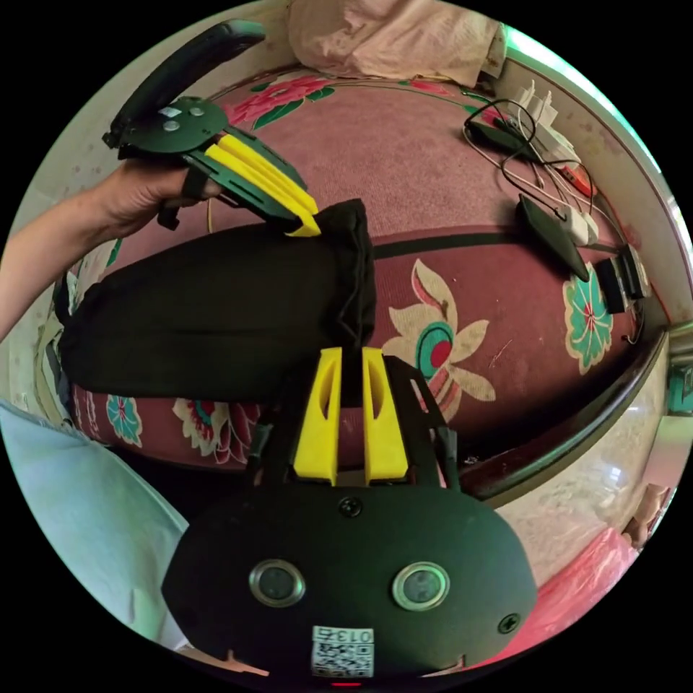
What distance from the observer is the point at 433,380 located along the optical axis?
19.2cm

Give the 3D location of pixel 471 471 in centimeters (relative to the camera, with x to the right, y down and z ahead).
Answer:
(8.3, 8.1, 10.9)

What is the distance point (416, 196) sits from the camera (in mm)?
198

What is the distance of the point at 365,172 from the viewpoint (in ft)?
0.683

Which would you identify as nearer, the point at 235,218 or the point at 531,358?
the point at 531,358

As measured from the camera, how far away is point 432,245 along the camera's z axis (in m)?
0.194

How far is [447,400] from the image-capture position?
190 mm

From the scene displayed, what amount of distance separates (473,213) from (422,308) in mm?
153

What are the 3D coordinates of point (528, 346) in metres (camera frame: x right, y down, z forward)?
(0.209, -0.006, 0.180)

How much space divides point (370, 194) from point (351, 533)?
29.0 cm

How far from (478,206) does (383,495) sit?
1.019 ft

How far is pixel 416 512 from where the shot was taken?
0.136 ft

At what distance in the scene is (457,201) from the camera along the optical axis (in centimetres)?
19.3

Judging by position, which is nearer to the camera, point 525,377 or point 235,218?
point 525,377

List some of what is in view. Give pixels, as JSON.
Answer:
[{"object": "black pants", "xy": [216, 317]}]

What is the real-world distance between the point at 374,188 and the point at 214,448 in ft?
1.279

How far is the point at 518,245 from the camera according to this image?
182mm
